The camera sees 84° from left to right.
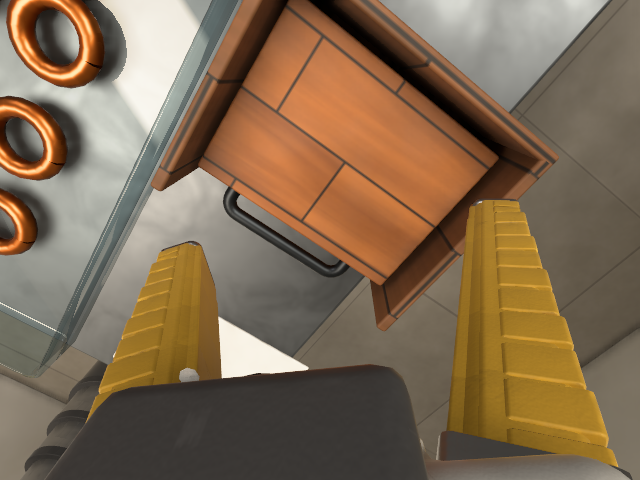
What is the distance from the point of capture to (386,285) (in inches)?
10.59

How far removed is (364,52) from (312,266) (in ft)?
0.49

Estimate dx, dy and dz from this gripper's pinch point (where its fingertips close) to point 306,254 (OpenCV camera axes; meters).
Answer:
(-0.017, 0.008, 0.105)

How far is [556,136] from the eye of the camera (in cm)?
100.8

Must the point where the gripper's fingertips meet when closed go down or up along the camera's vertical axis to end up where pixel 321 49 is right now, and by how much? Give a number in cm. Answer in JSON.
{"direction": "up", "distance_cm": 11.1}

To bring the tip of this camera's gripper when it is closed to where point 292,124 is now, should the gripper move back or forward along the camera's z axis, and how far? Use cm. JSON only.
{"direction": "forward", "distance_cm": 5.0}

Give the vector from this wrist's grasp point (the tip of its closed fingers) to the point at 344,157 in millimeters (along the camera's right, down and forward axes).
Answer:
(9, -56, 57)

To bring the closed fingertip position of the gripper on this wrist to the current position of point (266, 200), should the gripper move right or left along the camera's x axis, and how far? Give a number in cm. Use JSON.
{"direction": "left", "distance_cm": 4.3}

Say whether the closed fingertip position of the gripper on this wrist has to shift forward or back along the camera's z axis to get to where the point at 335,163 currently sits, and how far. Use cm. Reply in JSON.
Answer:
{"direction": "forward", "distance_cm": 5.9}

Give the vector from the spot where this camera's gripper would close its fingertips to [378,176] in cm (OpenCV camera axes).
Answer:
(3.1, -4.5, 6.1)

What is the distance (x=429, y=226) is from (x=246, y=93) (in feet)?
0.48

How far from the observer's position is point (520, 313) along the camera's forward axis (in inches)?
3.25

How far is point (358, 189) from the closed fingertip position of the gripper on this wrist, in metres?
0.08

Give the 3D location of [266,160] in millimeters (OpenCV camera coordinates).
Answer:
(-35, -51, 230)

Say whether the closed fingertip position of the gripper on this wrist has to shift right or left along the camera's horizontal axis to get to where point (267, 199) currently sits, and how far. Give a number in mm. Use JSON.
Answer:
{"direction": "left", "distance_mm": 42}

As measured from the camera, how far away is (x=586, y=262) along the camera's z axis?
1.16m

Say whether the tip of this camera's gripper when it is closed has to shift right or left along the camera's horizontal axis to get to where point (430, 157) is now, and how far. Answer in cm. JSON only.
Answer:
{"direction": "right", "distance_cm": 6.3}

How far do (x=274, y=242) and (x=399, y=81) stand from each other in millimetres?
138

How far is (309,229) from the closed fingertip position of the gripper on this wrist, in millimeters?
81

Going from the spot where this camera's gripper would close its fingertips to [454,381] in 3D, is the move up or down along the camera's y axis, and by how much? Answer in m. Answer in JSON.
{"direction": "down", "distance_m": 0.025}
